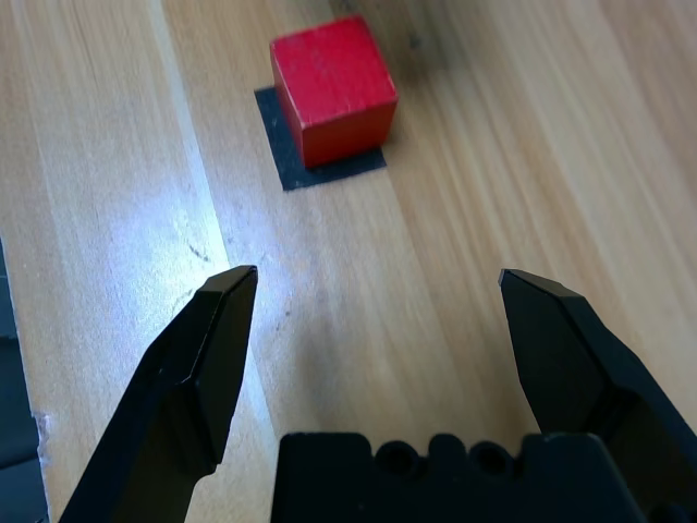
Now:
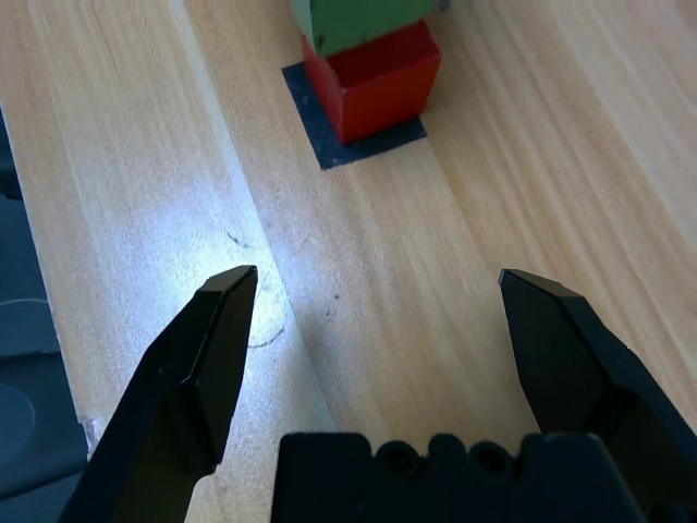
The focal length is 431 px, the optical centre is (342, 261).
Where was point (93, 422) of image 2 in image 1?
[45, 416]
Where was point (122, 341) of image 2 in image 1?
[80, 341]
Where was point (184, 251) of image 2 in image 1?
[147, 259]
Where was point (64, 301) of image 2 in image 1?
[27, 299]
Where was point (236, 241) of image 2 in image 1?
[197, 253]
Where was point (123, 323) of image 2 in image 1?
[82, 324]
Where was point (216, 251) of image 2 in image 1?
[177, 261]
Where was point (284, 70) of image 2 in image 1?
[257, 92]
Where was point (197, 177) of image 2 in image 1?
[165, 189]
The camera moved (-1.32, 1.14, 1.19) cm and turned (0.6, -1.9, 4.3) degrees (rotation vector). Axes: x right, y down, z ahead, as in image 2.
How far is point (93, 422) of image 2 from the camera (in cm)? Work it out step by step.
In image 1: (45, 416)
Lens distortion: small
Without the rotation = (45, 416) rotated by (-0.6, 1.9, -4.3) degrees = (77, 439)
Shift in y = 439 − 422 = 17 px
Pixels from centre = 439 − 261 = 178 px
Depth = (focal length × move down − pixels from centre × move ahead) / shift = (431 × 1.14 − 178 × 1.19) / 17 = (491.34 − 211.82) / 17 = 279.52 / 17 = 16.4 cm
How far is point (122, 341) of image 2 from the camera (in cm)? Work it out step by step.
In image 1: (80, 341)
Lens distortion: small
Without the rotation = (80, 341) rotated by (-0.6, 1.9, -4.3) degrees = (105, 363)
Shift in y = 363 − 341 = 22 px
Pixels from centre = 363 − 261 = 102 px
Depth = (focal length × move down − pixels from centre × move ahead) / shift = (431 × 1.14 − 102 × 1.19) / 22 = (491.34 − 121.38) / 22 = 369.96 / 22 = 16.8 cm
